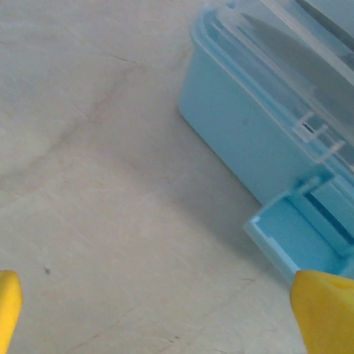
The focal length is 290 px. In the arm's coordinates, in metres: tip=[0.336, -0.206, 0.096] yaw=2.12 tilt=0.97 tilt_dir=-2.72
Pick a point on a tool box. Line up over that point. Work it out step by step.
Tool box: pixel (239, 133)
Spot straight below the gripper: (129, 308)
Gap right in the image ≈ 0.059 m
Gap up in the image ≈ 0.095 m
Image right, in the arm's axes = (cos(yaw), sin(yaw)) = (cos(2.12), sin(2.12)) = (-0.522, 0.853)
Image up, in the arm's axes = (-sin(yaw), cos(yaw)) = (-0.853, -0.522)
Move = gap right · image right + gap up · image up = 0.059 · (-0.522, 0.853) + 0.095 · (-0.853, -0.522) = (-0.112, 0.001) m
Goal = tip + move = (0.336, -0.206) + (-0.112, 0.001) = (0.224, -0.205) m
Distance to move = √((-0.112)² + 0.001²) = 0.112 m
Lined up to begin with (within 0.02 m)? 0.112 ≥ 0.02, so no
